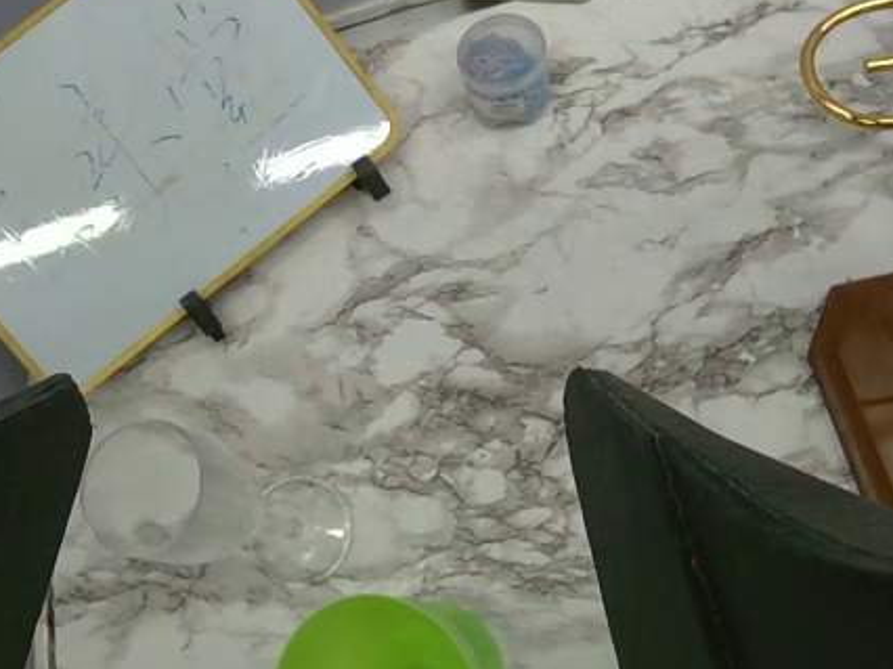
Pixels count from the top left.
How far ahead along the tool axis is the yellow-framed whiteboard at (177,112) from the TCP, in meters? 0.357 m.
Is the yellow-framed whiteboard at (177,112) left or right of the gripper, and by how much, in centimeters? Left: 11.3 cm.
